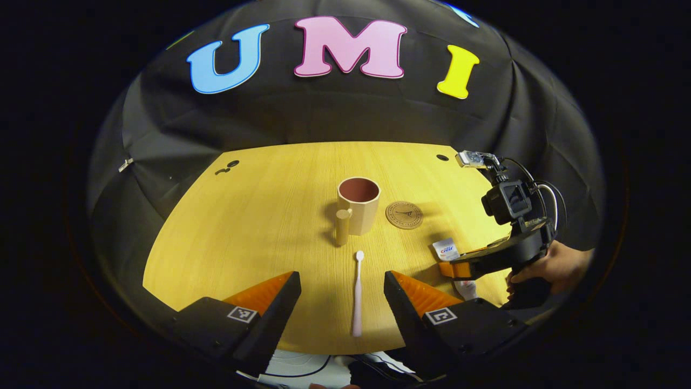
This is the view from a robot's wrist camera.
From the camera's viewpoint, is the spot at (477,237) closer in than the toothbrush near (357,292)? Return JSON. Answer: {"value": false}
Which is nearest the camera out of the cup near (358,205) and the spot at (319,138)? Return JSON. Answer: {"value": "cup near (358,205)"}
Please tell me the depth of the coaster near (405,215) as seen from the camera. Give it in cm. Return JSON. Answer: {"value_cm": 37.5}
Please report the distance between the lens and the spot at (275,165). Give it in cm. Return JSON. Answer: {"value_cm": 53.7}
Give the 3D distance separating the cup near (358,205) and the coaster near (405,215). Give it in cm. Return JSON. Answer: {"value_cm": 15.1}
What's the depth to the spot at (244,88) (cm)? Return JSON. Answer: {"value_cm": 40.9}
